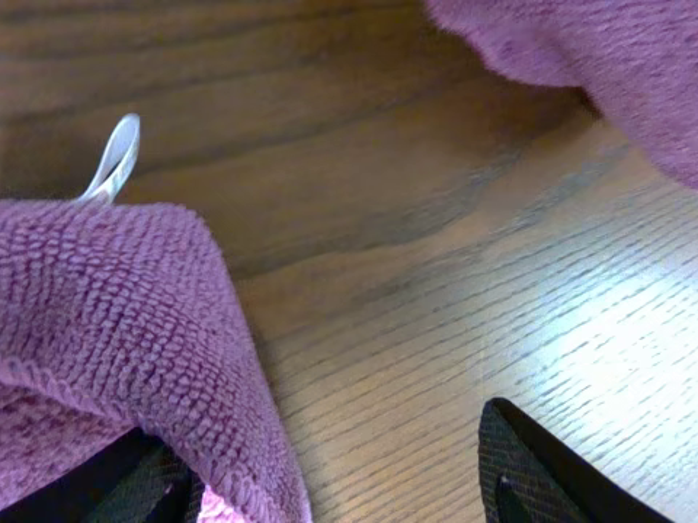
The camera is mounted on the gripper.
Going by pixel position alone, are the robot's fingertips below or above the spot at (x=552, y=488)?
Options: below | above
above
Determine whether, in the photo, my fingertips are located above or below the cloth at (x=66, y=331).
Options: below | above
below
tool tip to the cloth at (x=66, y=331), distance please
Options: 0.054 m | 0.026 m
0.054 m
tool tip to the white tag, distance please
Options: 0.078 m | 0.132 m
0.078 m
